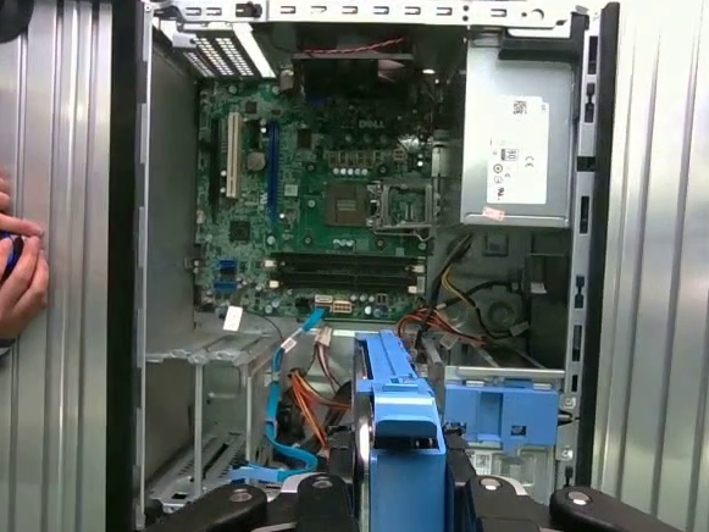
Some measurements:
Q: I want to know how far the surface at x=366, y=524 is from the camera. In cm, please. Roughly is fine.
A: ~13cm
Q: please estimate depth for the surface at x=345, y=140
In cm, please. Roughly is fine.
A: ~50cm
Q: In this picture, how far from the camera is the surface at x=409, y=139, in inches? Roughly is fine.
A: ~20in
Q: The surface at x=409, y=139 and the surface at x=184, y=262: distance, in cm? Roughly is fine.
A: ~26cm
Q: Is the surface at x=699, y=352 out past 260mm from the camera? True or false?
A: true
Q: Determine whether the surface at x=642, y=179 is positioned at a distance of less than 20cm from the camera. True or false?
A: false
